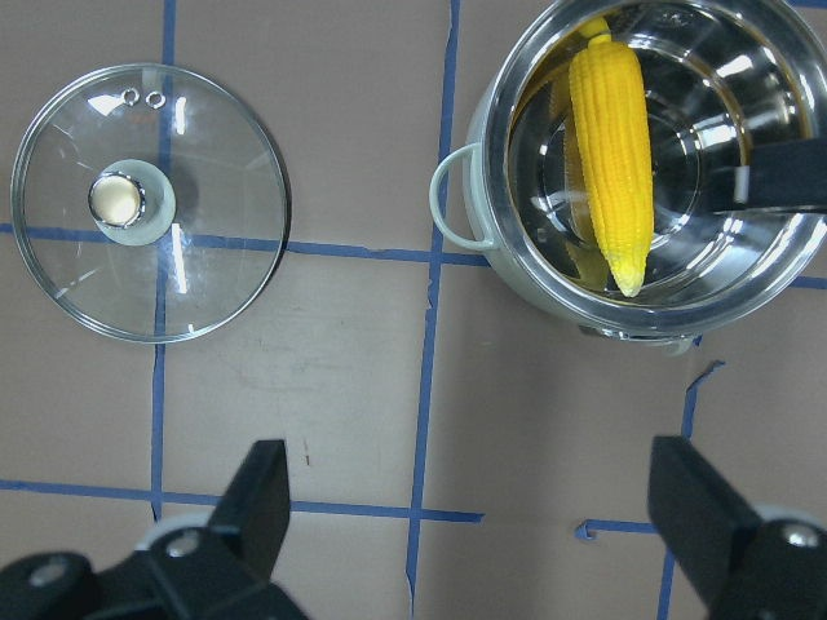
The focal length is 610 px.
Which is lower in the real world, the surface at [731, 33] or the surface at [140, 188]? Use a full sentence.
Of the surface at [731, 33] and the surface at [140, 188], the surface at [140, 188] is lower.
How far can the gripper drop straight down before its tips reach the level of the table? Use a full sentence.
To bring its tips level with the table, the hand must descend 37.4 cm.
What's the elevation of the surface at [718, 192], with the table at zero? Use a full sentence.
Measured up from the table, the surface at [718, 192] is at 6.2 cm.
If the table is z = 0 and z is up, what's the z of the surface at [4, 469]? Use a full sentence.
The surface at [4, 469] is 0.0 cm above the table.
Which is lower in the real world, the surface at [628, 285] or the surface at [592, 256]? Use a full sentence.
The one that's lower is the surface at [592, 256].
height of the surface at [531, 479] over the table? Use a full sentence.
The surface at [531, 479] is 0.0 cm above the table.
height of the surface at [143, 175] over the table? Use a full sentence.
Relative to the table, the height of the surface at [143, 175] is 4.5 cm.
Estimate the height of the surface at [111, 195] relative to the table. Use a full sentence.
Measured up from the table, the surface at [111, 195] is at 6.8 cm.
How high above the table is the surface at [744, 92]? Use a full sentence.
The surface at [744, 92] is 8.6 cm above the table.
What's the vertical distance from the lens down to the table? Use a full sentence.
The camera is 52.8 cm above the table.
